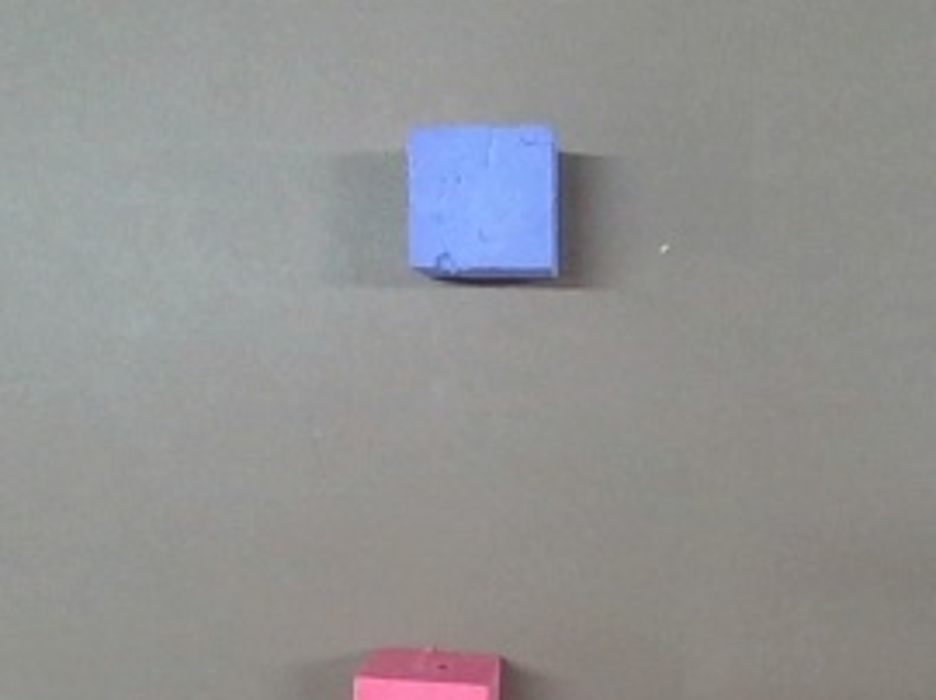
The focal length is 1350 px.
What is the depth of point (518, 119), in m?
0.614
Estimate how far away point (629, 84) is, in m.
0.610
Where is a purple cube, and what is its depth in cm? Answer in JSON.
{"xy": [483, 181], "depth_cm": 56.2}
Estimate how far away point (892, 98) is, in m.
0.607
